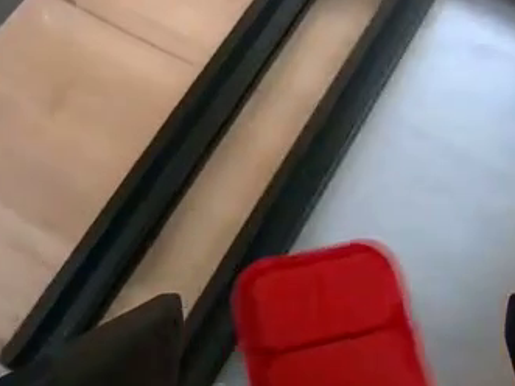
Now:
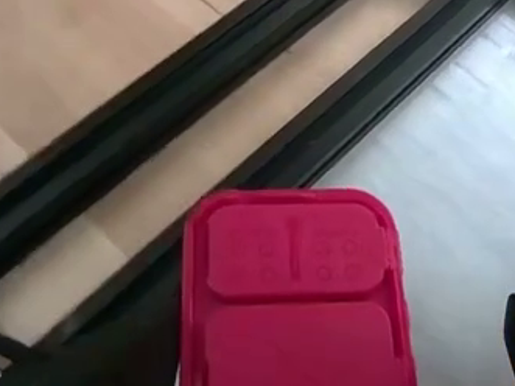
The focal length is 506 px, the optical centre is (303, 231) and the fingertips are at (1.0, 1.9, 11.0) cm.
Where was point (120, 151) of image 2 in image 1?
[146, 224]
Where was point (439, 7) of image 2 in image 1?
[387, 13]
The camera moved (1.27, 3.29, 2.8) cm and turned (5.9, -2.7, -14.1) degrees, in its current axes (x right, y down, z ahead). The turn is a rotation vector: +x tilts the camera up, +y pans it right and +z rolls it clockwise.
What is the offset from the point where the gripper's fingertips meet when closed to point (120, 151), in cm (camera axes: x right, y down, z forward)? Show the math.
Match in image 1: (146, 224)
Lens distortion: small
Without the rotation = (146, 224) rotated by (-5.9, 2.7, 14.1) degrees = (172, 241)
Shift in y = 241 − 151 = 90 px
Pixels from centre = 241 − 231 = 10 px
Depth = (focal length × move down − pixels from centre × move ahead) ÷ shift = (506 × 3.29 − 10 × 2.8) ÷ 90 = (1664.74 − 28) ÷ 90 = 1636.74 ÷ 90 = 18.2 cm
Right of the camera = (x − centre x) × depth ÷ focal length = (120 − 303) × 18.2 ÷ 506 = -6.6 cm
Down from the camera = (y − centre y) × depth ÷ focal length = (151 − 231) × 18.2 ÷ 506 = -2.9 cm
Offset = (right, down, depth) − fingertips = (-6.6, -2.9, 18.2) − (1.0, 1.9, 11.0) = (-7.6, -4.8, 7.2) cm
Between the fingers? no
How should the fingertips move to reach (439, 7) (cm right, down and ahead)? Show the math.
Match in image 1: (387, 13)
Lens distortion: small
Without the rotation = (387, 13) rotated by (-5.9, 2.7, 14.1) degrees = (451, 99)
Shift in y = 99 − 7 = 92 px
Pixels from centre = 99 − 231 = -132 px
Depth = (focal length × move down − pixels from centre × move ahead) ÷ shift = (506 × 3.29 − (-132) × 2.8) ÷ 92 = (1664.74 − (-369.6)) ÷ 92 = 2034.34 ÷ 92 = 22.1 cm
Right of the camera = (x − centre x) × depth ÷ focal length = (439 − 303) × 22.1 ÷ 506 = 5.9 cm
Down from the camera = (y − centre y) × depth ÷ focal length = (7 − 231) × 22.1 ÷ 506 = -9.8 cm
Offset = (right, down, depth) − fingertips = (5.9, -9.8, 22.1) − (1.0, 1.9, 11.0) = (4.9, -11.7, 11.1) cm
Between the fingers? no
